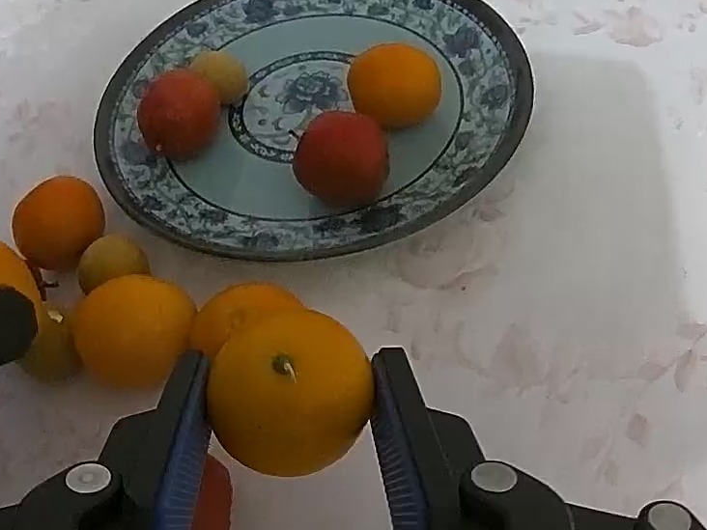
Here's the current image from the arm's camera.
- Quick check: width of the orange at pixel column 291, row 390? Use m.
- 0.031 m.
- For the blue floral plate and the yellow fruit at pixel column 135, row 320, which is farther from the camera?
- The blue floral plate.
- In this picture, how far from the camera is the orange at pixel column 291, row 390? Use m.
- 0.098 m.
